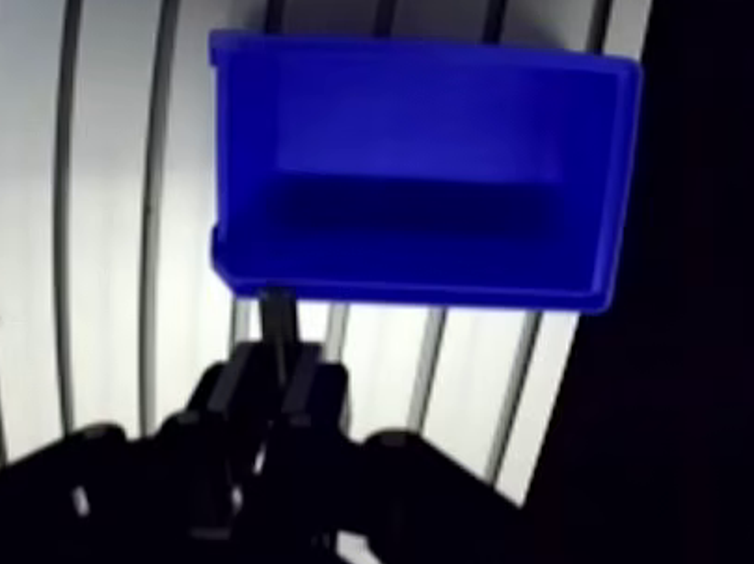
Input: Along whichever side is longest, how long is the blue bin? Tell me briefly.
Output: 17.0 centimetres end to end.
